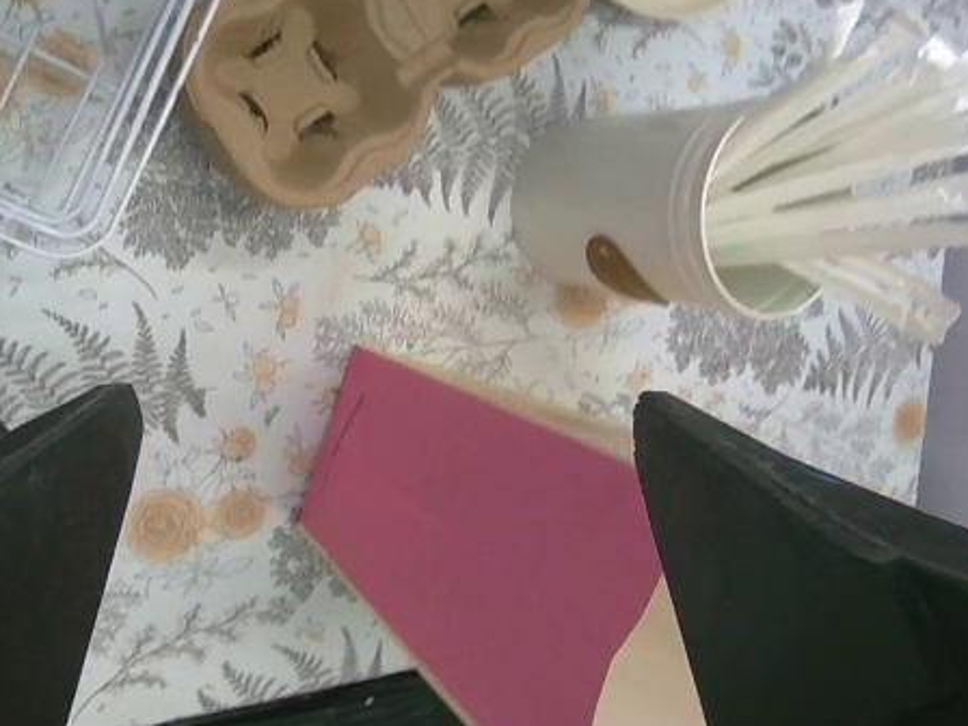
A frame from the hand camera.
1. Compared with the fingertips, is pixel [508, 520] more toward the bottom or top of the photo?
bottom
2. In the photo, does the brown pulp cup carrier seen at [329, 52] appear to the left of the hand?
yes
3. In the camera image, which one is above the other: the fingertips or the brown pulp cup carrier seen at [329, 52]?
the brown pulp cup carrier seen at [329, 52]
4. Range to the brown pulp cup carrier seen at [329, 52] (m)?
0.417 m
